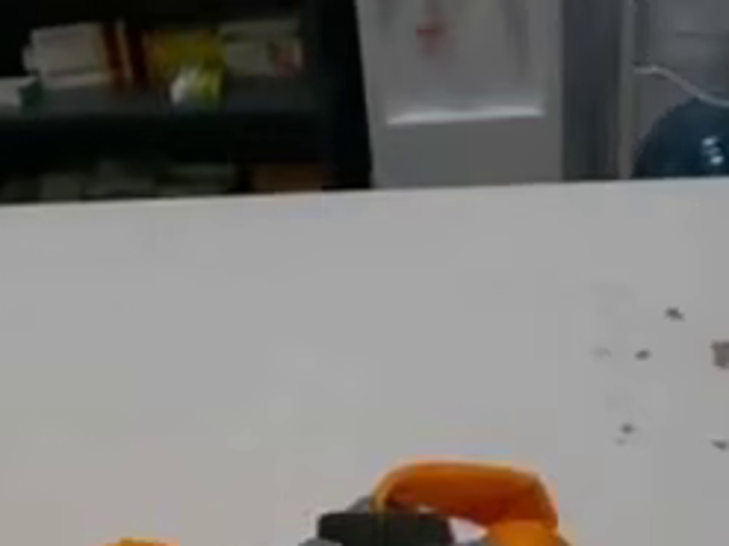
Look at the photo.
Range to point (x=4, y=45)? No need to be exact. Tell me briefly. 193cm.
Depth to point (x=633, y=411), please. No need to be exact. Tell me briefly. 34cm.
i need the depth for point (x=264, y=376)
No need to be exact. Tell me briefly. The depth is 38cm.
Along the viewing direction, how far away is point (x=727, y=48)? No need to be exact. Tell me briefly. Depth: 175cm.
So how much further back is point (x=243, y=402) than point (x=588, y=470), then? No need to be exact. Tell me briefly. That's about 5cm.
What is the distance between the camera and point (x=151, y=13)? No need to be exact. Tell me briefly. 185cm or so.
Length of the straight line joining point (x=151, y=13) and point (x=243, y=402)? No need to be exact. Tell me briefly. Around 162cm.
